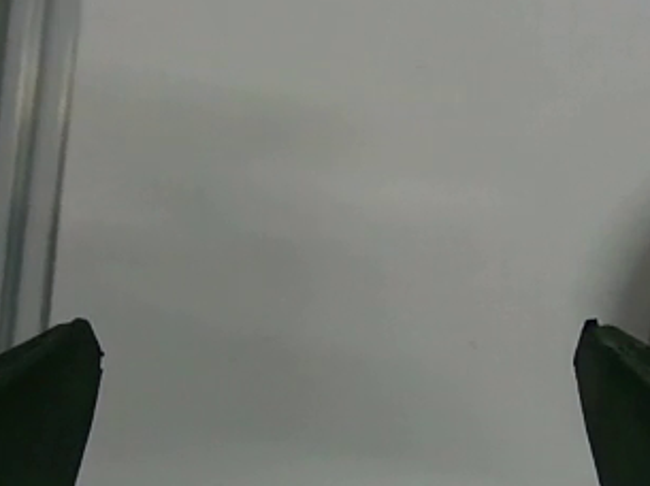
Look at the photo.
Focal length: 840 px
**Is the metal rail at x=35, y=47 at less than 17 cm from the camera? Answer yes or no.**
No.

**Give me the depth of point x=9, y=99. Report lengths in cm. No need to be exact. Just the number.**
32

**From this vantage point, how far off is point x=378, y=444, in cm? No need to be exact. Just the number.**
28

